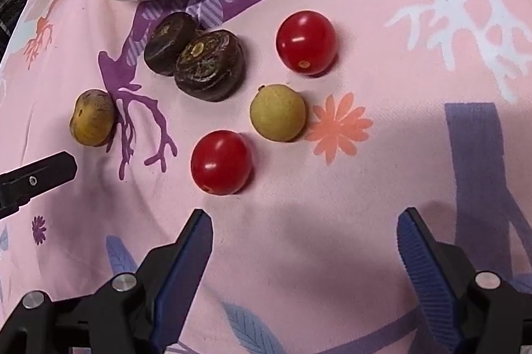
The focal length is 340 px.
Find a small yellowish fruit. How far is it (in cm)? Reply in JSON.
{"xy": [278, 112], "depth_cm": 14.9}
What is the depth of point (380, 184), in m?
0.143
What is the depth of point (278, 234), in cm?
15.3
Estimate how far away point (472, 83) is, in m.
0.138
